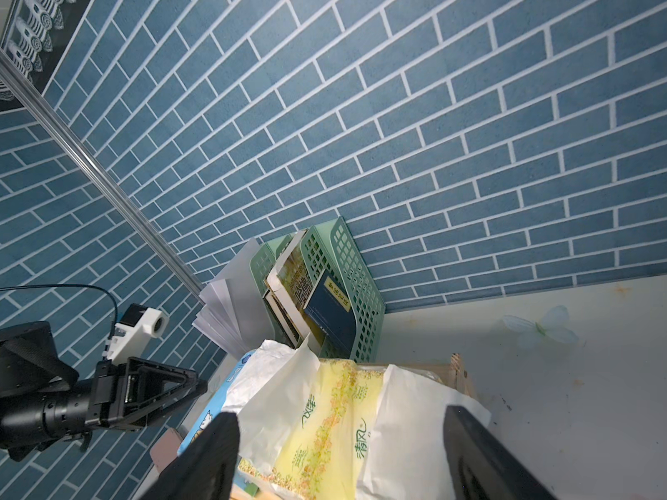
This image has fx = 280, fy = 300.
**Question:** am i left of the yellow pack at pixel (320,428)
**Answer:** no

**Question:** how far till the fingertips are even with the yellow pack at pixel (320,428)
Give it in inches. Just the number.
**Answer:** 4.2

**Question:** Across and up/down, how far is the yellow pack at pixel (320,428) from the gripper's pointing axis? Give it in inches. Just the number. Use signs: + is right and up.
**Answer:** [-0.6, -6.4]

